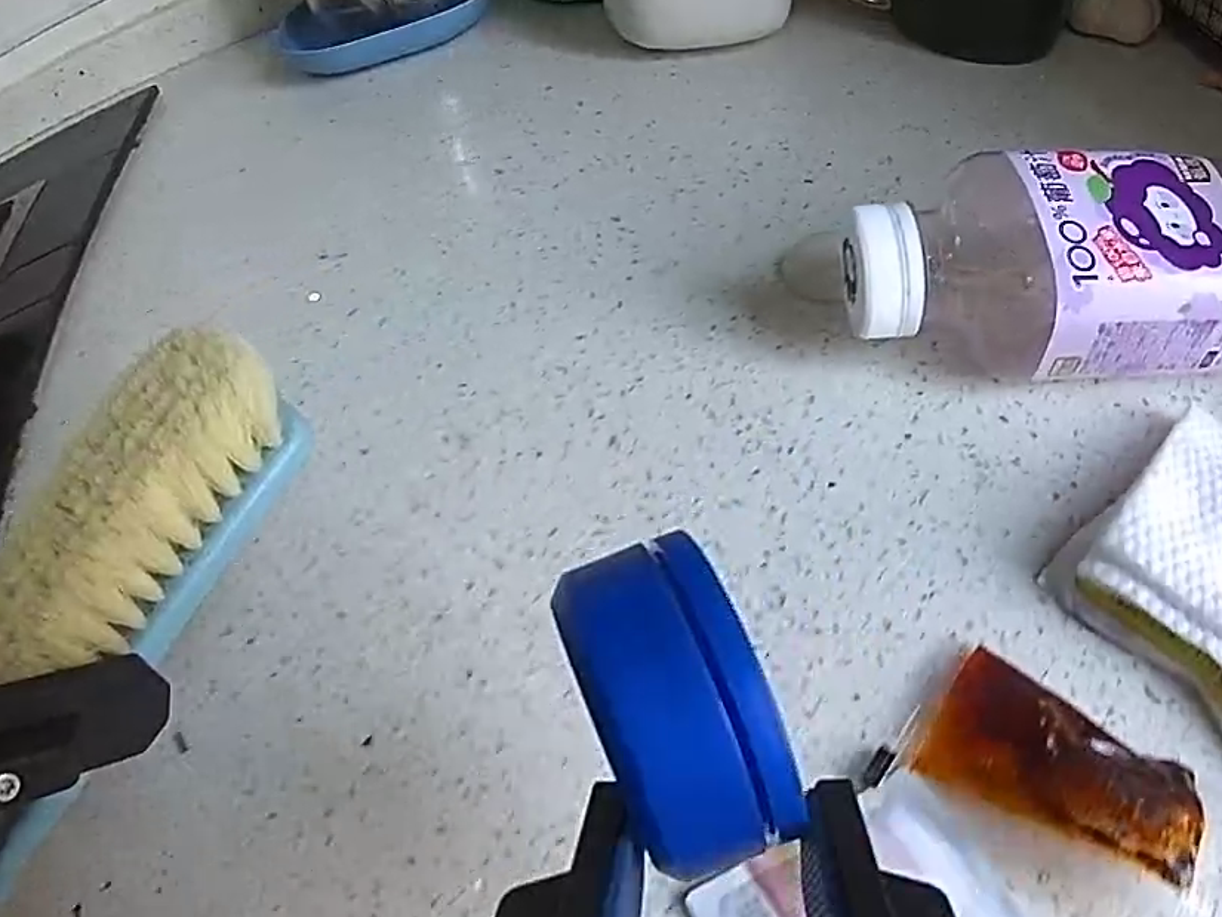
**Question:** If the grape juice bottle located at <1087, 261> had been mistakenly moved to exactly where the blue lid located at <679, 699> is, which way would it need to go back in the image, left or right?
a) right b) left
**Answer:** a

**Question:** A box must be placed so both the grape juice bottle located at <1087, 261> and the blue lid located at <679, 699> are to its right in the image. Which one should it sit just beside, the grape juice bottle located at <1087, 261> or the blue lid located at <679, 699>?
a) the grape juice bottle b) the blue lid
**Answer:** b

